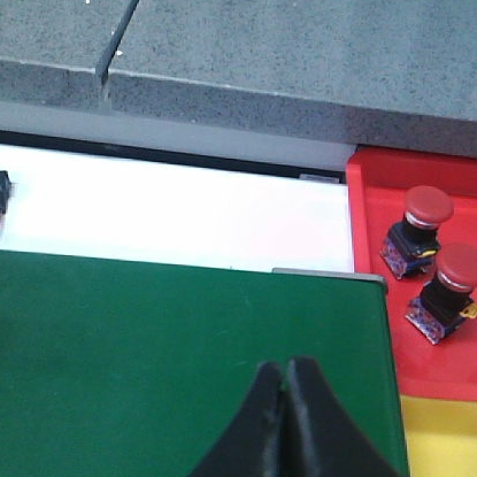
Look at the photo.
Operator: left or right for the yellow tray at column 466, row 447
Answer in a sentence.
Robot: Relative to the end effector, the yellow tray falls on the right.
Operator: In the hand cam, gripper up or down to aim squarely at the yellow tray? Answer in a sentence.
Robot: Aiming the end effector at the yellow tray requires, in the camera image, a move down.
Operator: How far does the TCP still need to travel forward to reach the level of the yellow tray in cm? Answer in a sentence.
Robot: Counting only the direction the gripper points, the yellow tray is ahead of the jaw tips by 21.2 centimetres.
